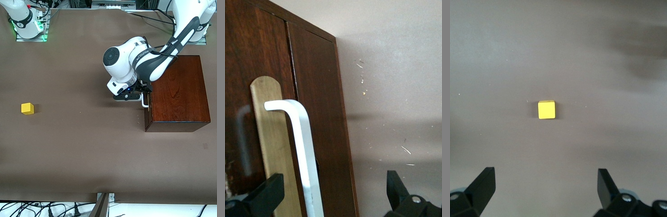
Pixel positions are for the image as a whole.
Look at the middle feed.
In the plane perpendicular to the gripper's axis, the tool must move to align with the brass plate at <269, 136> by 5.2 cm to the left and 4.4 cm up.
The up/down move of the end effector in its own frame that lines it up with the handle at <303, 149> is 3.6 cm up.
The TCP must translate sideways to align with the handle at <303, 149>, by 2.2 cm to the left.
